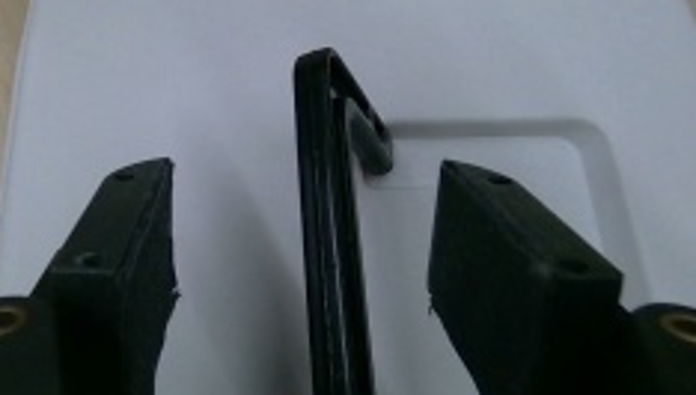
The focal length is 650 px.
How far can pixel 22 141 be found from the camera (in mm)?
143

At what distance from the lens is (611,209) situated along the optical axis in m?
0.163

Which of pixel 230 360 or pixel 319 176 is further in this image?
pixel 230 360

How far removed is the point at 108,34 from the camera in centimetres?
15.4

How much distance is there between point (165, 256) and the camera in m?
0.092

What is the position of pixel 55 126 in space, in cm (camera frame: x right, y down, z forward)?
(-7.0, -1.7, 14.5)

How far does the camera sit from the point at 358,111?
0.360 feet

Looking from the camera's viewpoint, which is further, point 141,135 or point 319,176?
point 141,135

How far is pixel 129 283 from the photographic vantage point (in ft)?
0.239

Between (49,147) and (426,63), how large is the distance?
0.095m

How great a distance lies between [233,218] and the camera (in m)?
0.145

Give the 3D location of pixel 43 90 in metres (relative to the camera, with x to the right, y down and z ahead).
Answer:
(-0.074, -0.026, 0.147)

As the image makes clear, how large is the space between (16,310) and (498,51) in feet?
0.444

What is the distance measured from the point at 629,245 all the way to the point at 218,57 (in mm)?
105

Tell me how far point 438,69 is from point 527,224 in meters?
0.089

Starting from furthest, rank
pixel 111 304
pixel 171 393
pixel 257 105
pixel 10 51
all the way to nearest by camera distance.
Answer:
pixel 10 51 → pixel 257 105 → pixel 171 393 → pixel 111 304

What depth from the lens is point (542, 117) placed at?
0.166m
